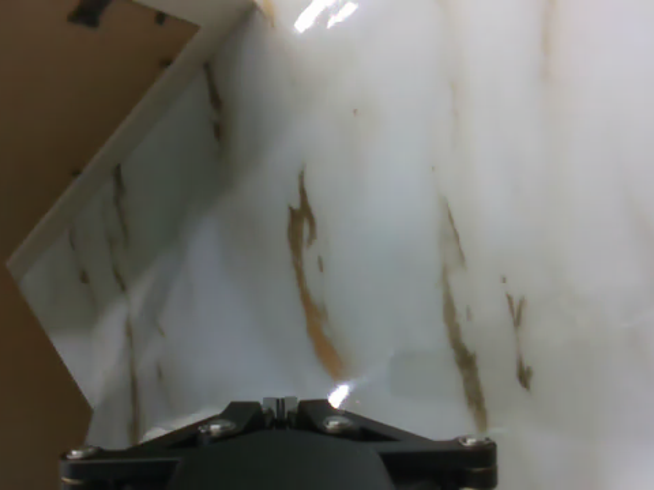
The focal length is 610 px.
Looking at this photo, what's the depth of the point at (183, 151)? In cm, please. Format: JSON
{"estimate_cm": 36.7}
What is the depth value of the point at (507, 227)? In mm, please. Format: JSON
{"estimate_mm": 274}
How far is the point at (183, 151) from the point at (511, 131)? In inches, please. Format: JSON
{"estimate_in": 7.5}
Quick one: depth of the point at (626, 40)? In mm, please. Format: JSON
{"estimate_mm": 255}
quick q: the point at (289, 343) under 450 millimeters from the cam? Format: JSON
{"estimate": true}
